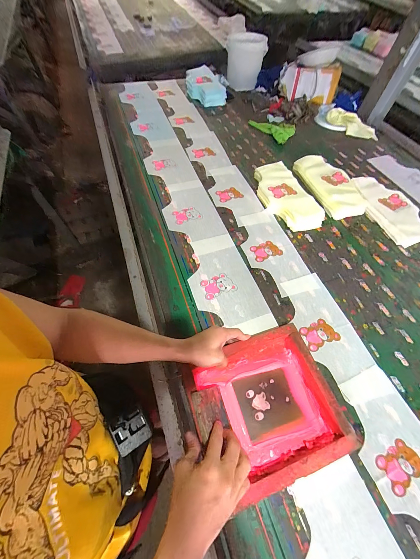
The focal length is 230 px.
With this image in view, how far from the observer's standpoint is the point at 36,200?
4.376 ft

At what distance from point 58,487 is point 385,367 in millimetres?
615

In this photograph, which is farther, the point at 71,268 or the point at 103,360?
the point at 71,268

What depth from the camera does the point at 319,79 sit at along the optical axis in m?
1.040

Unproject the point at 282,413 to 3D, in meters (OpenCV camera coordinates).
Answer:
(0.144, 0.268, 0.448)

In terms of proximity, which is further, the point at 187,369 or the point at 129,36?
the point at 129,36

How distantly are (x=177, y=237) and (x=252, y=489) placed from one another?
0.585 meters

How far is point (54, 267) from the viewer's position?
168.5 centimetres

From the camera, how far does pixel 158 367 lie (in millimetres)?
494

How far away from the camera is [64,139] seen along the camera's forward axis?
7.258ft

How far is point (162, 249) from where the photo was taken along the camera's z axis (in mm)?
651

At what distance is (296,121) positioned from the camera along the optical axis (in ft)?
3.505

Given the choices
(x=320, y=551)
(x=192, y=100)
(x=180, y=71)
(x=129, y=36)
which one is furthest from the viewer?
(x=180, y=71)

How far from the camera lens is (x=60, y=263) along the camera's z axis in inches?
66.26

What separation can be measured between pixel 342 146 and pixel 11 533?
1361 millimetres

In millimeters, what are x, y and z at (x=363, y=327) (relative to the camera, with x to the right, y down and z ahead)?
(375, 117, 551)

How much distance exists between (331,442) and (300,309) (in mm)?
274

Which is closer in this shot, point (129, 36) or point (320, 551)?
point (320, 551)

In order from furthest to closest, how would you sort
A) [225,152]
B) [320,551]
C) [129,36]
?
[129,36], [225,152], [320,551]

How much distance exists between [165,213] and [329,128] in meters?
0.925

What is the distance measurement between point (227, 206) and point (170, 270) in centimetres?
31.5

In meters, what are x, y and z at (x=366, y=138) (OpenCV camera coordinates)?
(0.706, -0.637, 1.020)

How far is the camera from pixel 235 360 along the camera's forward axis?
19.46 inches
